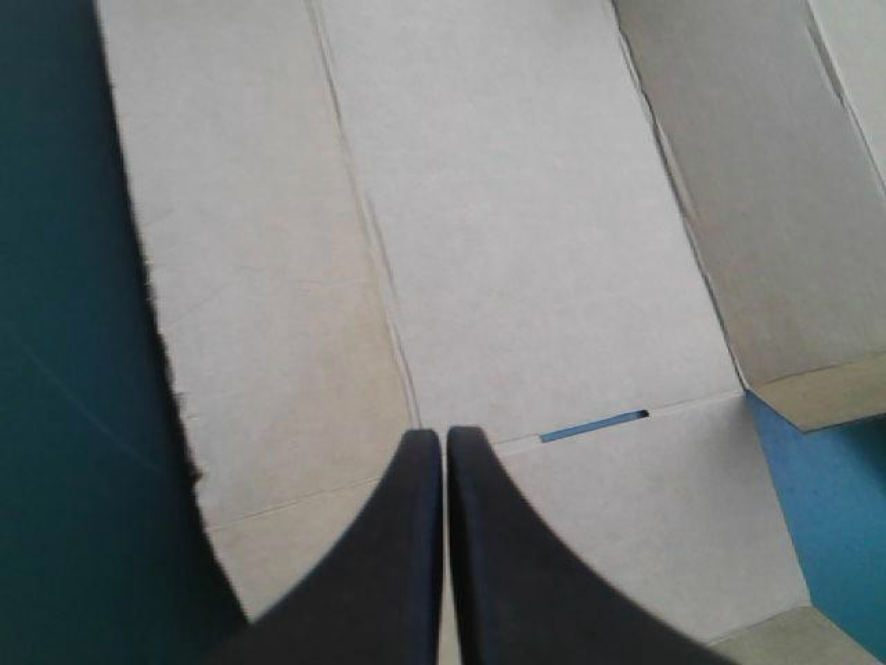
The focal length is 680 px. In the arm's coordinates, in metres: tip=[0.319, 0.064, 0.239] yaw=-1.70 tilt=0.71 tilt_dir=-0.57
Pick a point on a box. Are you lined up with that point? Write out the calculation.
Box: pixel (526, 248)
Spot straight below the gripper: (302, 487)
Gap right in the image ~ 0.105 m
Gap up in the image ~ 0.108 m
Image right, in the arm's axes = (cos(yaw), sin(yaw)) = (cos(-1.70), sin(-1.70)) = (-0.129, -0.992)
Image up, in the arm's axes = (-sin(yaw), cos(yaw)) = (0.992, -0.129)
Move = gap right * image right + gap up * image up = 0.105 * (-0.129, -0.992) + 0.108 * (0.992, -0.129) = (0.094, -0.118) m
Target = tip + move = (0.319, 0.064) + (0.094, -0.118) = (0.413, -0.054) m
Length of the move = sqrt(0.094**2 + (-0.118)**2) = 0.151 m
Lined up (within 0.02 m)? 0.151 >= 0.02, so no
